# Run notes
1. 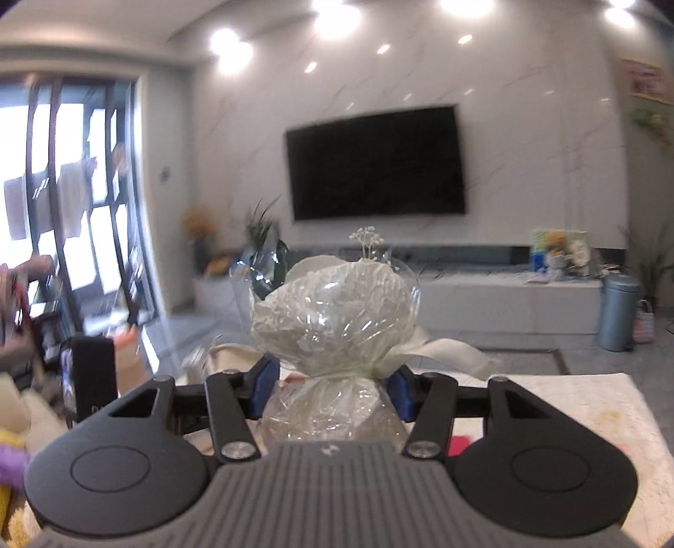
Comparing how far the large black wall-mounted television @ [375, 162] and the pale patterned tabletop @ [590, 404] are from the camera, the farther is the large black wall-mounted television.
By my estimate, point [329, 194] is 2.04 m from the camera.
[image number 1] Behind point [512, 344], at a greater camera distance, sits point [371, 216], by 0.45 m.
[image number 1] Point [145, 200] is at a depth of 2.17 m.
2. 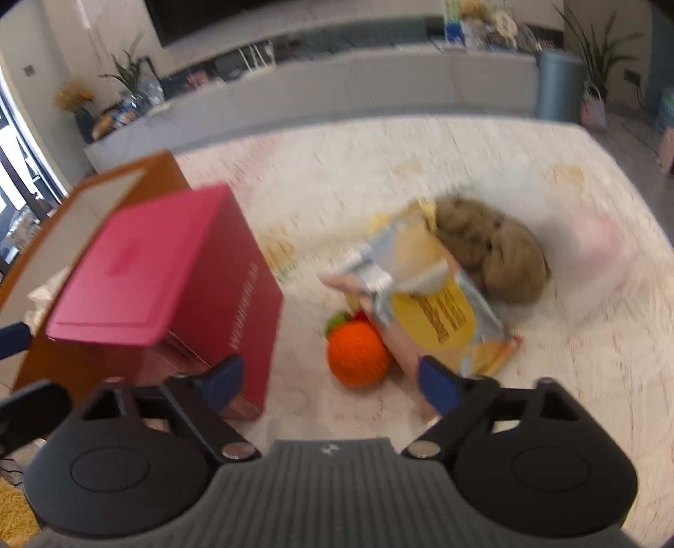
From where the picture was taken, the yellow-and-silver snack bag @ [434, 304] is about 0.18 m away.
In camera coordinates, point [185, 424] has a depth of 0.06 m.
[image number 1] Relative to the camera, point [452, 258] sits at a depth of 1.93 m.
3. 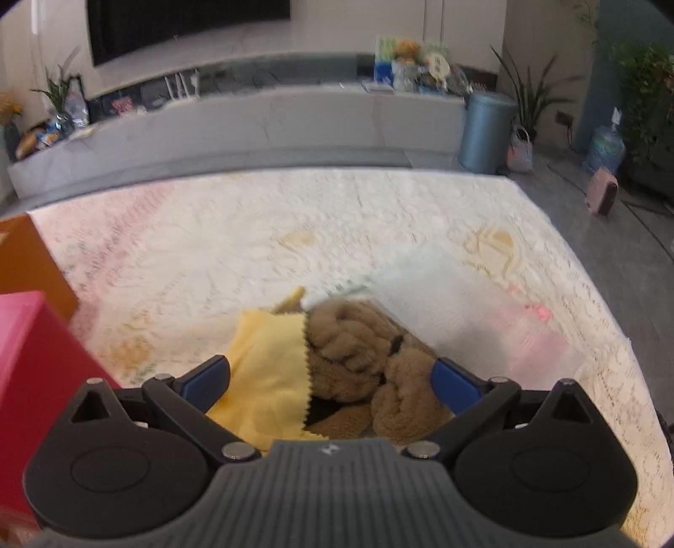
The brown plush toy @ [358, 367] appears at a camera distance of 0.16 m.
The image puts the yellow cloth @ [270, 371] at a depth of 0.15 m.
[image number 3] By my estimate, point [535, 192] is 1.26 m from the camera.
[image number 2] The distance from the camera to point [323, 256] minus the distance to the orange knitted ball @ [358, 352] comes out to 0.10 m.
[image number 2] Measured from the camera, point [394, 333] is 0.18 m away.
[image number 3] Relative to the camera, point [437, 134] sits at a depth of 1.40 m.
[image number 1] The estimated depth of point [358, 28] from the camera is 1.67 m.
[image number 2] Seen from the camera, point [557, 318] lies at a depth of 0.20 m.
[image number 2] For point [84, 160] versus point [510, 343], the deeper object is point [84, 160].
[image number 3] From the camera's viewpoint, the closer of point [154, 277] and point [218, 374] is point [218, 374].
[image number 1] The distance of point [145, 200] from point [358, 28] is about 2.11 m.
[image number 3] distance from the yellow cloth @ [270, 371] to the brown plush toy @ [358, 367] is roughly 0.04 m
